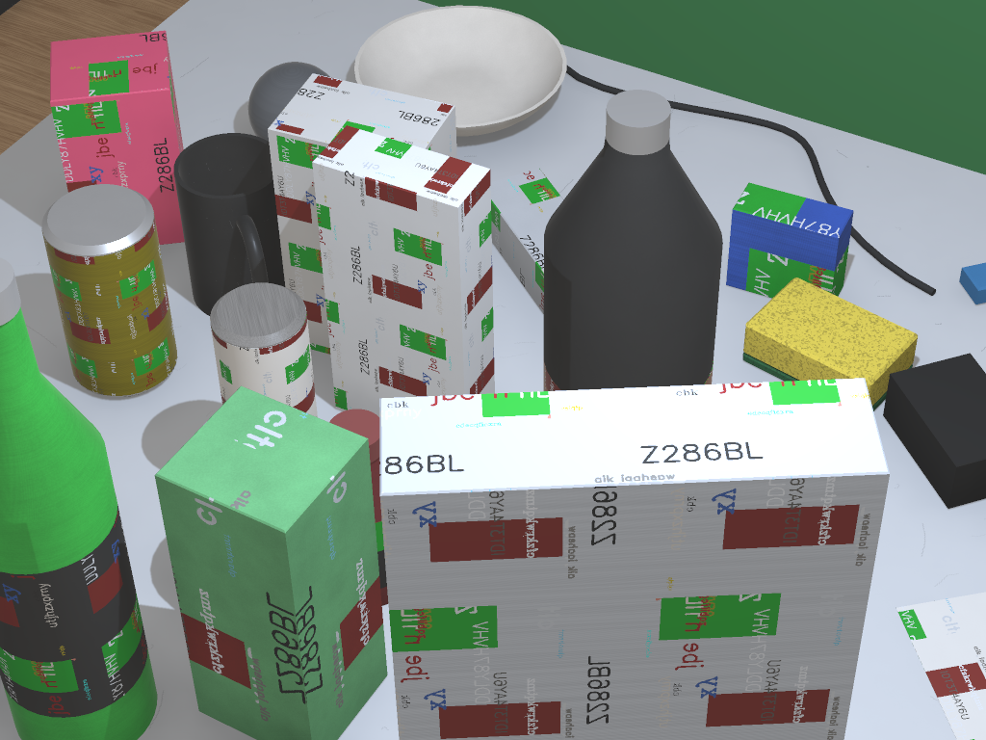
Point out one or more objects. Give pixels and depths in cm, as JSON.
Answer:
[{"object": "can", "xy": [111, 289], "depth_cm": 118.4}, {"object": "mug", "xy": [228, 224], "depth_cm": 124.2}]

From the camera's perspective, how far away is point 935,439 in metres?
1.16

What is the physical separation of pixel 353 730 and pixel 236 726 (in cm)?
6.2

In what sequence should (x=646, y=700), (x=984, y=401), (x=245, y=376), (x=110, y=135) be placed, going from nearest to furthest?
(x=646, y=700), (x=245, y=376), (x=984, y=401), (x=110, y=135)

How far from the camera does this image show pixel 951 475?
3.782 ft

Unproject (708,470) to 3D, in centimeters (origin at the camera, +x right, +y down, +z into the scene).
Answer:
(8.6, 4.0, 80.6)

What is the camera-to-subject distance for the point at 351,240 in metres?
1.13

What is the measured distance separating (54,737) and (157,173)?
0.42 meters

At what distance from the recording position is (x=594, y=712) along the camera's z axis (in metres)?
0.90

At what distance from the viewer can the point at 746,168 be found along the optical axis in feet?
4.62

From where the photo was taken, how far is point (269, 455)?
95.3 centimetres

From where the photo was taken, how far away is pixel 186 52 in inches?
59.95

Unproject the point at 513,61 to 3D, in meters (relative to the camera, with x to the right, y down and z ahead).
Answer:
(0.015, -0.229, 1.490)

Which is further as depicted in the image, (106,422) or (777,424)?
(106,422)

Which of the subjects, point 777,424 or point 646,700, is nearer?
point 777,424

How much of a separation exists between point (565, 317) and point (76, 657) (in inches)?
11.56

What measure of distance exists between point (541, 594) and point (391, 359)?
361 mm

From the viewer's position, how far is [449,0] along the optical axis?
172.2cm
